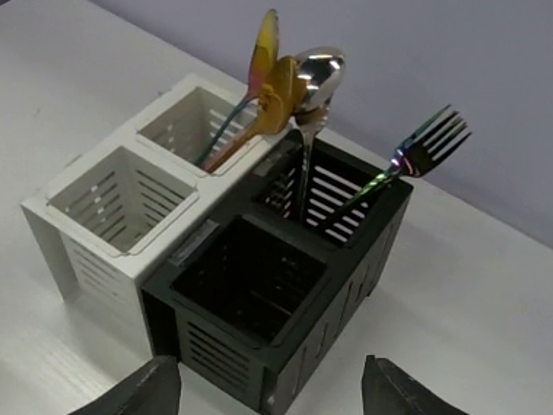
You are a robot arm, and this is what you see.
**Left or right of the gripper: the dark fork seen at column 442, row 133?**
right

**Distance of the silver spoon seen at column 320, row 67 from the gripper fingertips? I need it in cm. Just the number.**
32.9

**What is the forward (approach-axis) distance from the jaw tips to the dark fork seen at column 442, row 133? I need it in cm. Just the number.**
25.7

